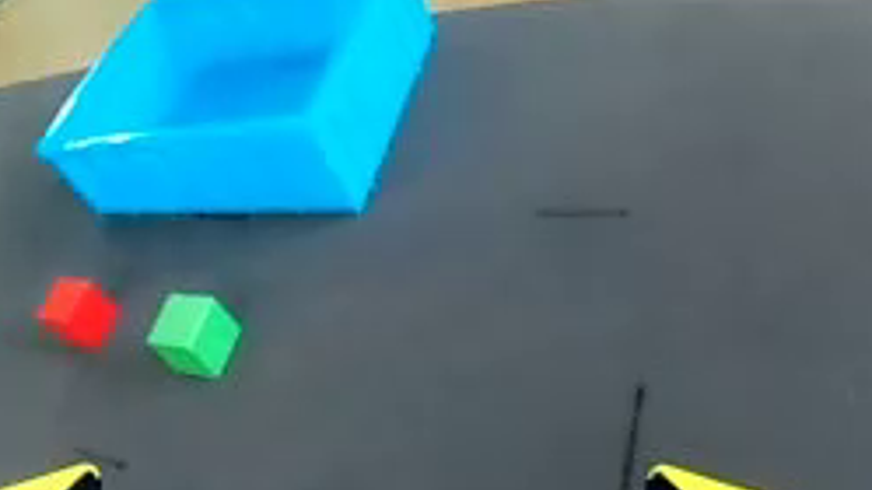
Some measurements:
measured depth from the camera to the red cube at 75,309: 40 cm
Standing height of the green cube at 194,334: 3 cm
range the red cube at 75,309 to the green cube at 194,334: 10 cm
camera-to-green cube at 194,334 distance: 35 cm
